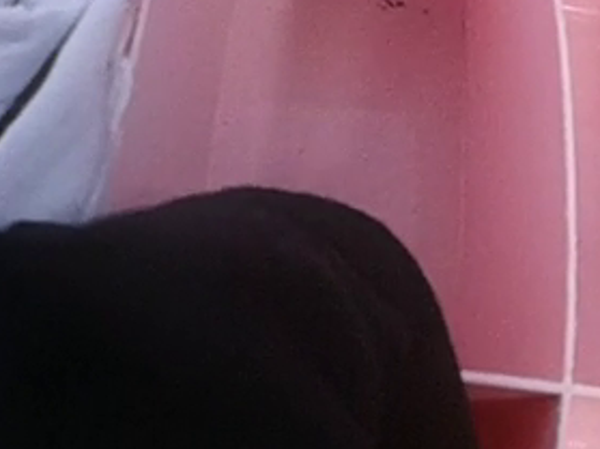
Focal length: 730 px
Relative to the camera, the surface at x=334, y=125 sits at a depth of 16.4 cm.
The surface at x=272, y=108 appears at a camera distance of 16.4 cm.
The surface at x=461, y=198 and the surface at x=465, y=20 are 4.6 cm apart.
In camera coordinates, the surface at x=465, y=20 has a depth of 17.2 cm.
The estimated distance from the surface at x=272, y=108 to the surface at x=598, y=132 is 7.9 cm.
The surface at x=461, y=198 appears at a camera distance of 16.0 cm.
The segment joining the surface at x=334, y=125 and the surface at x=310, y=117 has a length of 0.6 cm.
